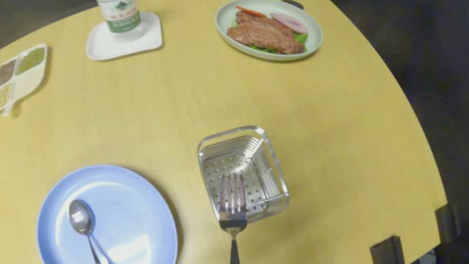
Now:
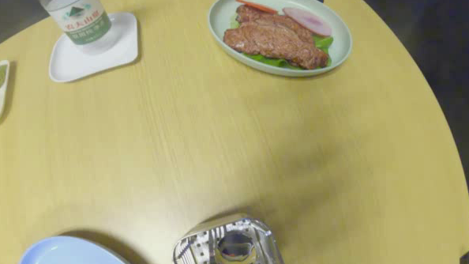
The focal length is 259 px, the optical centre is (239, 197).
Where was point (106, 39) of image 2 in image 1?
[136, 30]
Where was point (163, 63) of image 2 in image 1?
[181, 51]
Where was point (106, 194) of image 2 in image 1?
[134, 140]
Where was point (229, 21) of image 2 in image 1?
[230, 22]
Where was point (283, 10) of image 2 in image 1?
[271, 15]
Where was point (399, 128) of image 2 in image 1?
[364, 99]
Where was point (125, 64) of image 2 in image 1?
[151, 49]
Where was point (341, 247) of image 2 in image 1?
[324, 183]
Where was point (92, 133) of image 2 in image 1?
[124, 97]
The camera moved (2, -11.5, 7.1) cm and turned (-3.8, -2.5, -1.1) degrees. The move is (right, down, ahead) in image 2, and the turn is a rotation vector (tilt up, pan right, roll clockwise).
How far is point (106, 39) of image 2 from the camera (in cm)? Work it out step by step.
Same point in image 1: (136, 30)
Lens distortion: too large to triangulate
Depth by eye ≈ 25.8 cm
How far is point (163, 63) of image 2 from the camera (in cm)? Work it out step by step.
Same point in image 1: (181, 51)
Lens distortion: too large to triangulate
Depth by eye ≈ 28.9 cm
